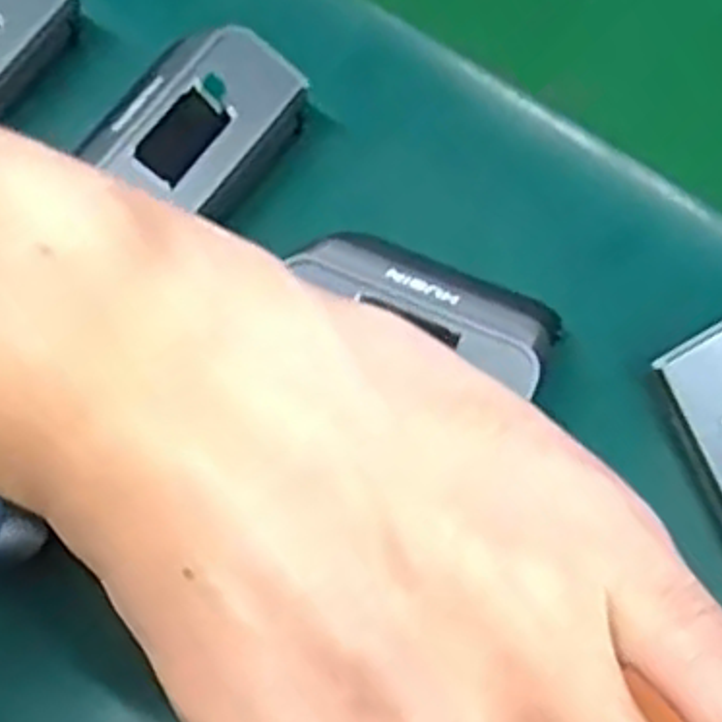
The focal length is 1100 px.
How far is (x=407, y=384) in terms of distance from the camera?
0.18 m

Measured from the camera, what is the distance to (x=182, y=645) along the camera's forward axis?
16.7 centimetres

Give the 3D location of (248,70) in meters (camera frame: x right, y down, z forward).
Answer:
(-0.031, -0.081, 0.331)

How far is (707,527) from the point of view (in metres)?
0.28

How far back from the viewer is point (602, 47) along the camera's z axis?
369 millimetres

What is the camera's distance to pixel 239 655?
16.1 centimetres

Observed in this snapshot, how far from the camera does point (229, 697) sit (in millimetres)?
160

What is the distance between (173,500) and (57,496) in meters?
0.02

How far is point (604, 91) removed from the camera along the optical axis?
365mm

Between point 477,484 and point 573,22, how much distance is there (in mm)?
248

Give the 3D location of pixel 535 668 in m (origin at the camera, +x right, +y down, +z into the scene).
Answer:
(0.025, 0.044, 0.153)

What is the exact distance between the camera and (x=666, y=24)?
0.37m

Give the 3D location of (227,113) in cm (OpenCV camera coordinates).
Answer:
(-3.7, -6.9, 32.9)

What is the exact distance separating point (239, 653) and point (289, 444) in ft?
0.10

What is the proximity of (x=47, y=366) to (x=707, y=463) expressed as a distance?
0.17 metres

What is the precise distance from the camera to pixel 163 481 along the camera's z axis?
0.558 ft

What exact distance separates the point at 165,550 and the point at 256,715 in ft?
0.10
